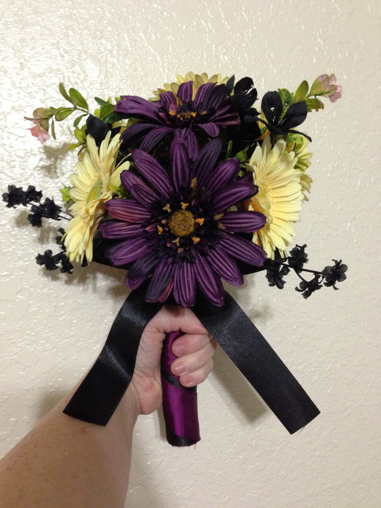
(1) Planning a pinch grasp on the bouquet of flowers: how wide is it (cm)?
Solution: 28.6
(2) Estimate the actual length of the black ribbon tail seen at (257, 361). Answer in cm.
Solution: 16.7
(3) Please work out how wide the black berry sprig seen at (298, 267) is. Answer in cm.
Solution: 4.4
